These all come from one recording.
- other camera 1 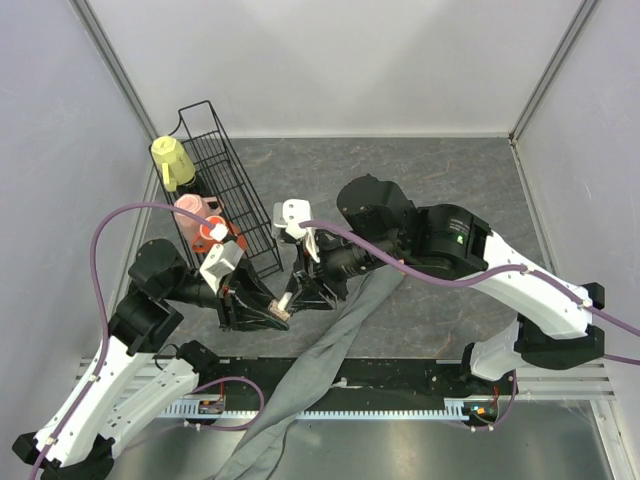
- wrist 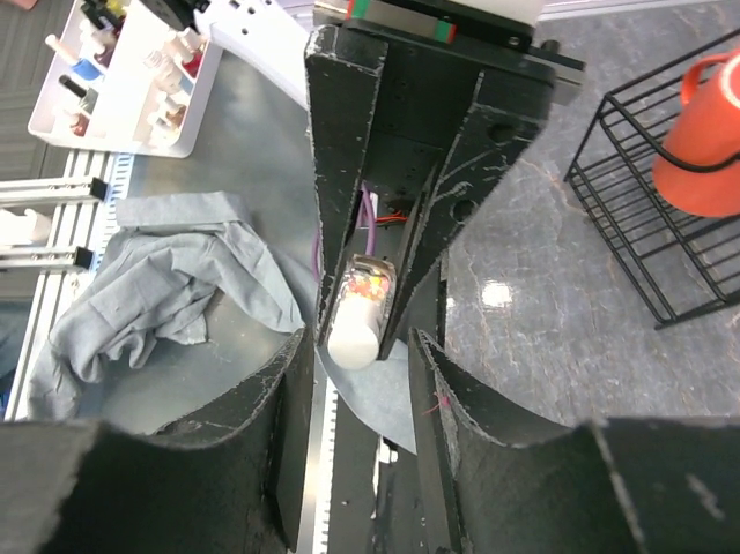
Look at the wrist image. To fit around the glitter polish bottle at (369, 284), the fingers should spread 2.0 centimetres.
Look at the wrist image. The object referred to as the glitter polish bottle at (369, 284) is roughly 4.5 centimetres long.
